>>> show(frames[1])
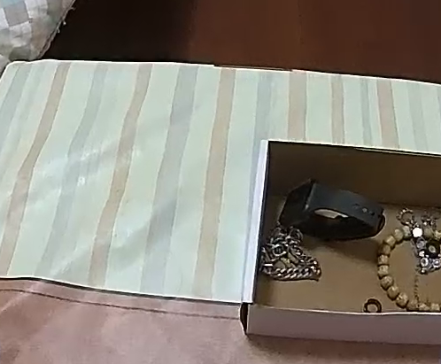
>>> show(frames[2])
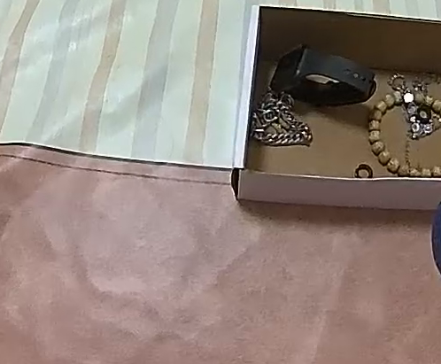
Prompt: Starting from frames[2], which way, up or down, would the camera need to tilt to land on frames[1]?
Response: up

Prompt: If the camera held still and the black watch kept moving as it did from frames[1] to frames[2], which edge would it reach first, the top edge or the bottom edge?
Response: the top edge

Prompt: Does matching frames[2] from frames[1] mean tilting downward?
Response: yes

